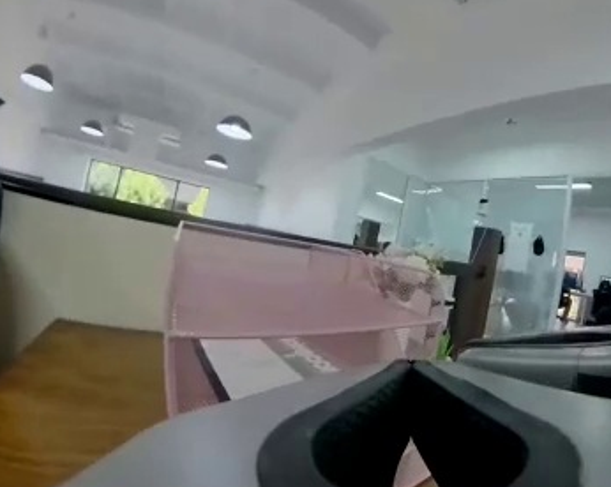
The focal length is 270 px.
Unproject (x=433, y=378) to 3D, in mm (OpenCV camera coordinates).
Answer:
(43, 50, 83)

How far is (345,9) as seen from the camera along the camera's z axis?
252.9 cm

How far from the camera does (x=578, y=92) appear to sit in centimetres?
84.2

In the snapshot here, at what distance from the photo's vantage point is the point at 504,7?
1.262 metres

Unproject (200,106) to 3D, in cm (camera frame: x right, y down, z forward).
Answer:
(-223.7, -263.5, 522.1)

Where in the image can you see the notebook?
[290,359]

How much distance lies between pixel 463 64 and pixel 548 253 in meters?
2.440

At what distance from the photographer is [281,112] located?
5.029 metres

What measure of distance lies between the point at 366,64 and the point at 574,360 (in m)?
3.893

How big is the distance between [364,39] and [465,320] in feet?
11.449

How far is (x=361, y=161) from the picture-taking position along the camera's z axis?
3.542 m

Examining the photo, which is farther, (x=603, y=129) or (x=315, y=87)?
(x=315, y=87)

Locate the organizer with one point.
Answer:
(286, 284)

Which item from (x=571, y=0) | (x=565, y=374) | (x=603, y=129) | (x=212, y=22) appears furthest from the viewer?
(x=212, y=22)

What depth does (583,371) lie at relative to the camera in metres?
0.059

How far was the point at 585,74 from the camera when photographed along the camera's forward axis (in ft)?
2.516

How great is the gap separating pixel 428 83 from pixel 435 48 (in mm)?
421

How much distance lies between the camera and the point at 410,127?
2139 millimetres

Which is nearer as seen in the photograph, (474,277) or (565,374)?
(565,374)
